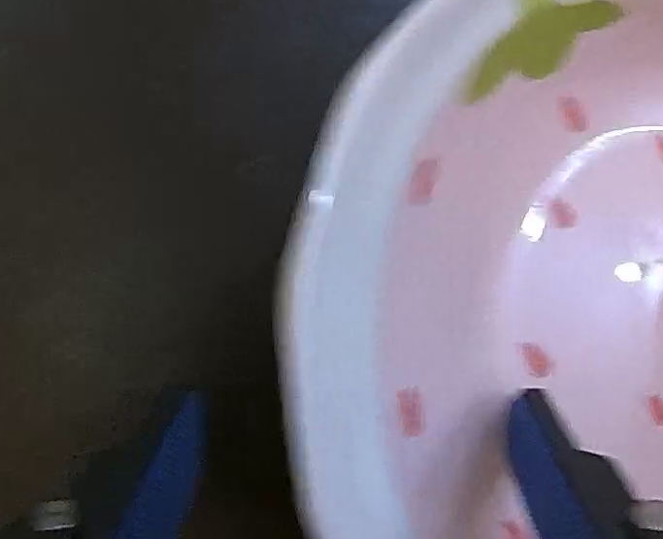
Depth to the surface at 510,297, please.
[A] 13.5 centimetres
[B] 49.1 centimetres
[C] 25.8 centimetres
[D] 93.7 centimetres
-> [A]
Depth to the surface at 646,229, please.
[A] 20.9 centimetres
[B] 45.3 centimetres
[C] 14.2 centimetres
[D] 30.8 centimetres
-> [C]
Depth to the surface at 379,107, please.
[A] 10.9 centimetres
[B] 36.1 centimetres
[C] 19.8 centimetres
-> [A]
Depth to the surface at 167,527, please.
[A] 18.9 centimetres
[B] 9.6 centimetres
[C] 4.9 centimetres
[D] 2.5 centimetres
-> [B]
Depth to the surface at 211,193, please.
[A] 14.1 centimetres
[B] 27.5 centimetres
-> [A]
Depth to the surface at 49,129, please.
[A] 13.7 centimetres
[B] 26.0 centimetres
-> [A]
